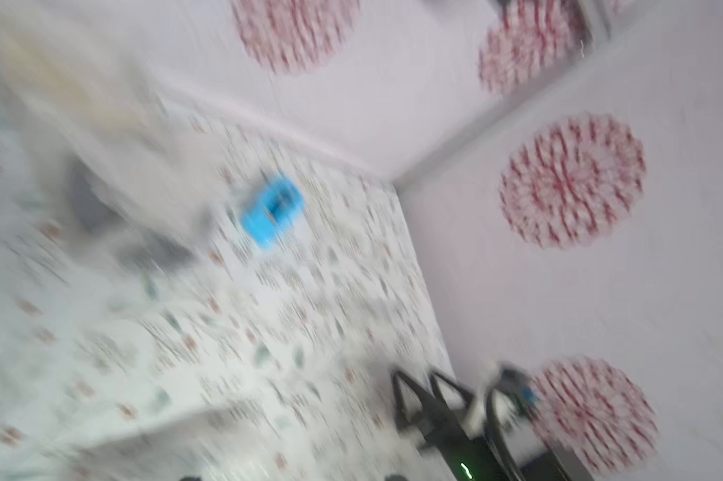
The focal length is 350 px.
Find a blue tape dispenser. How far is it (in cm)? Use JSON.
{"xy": [267, 219], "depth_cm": 47.3}
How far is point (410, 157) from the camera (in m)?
0.75
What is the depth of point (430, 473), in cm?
51.8
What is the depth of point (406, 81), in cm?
58.2
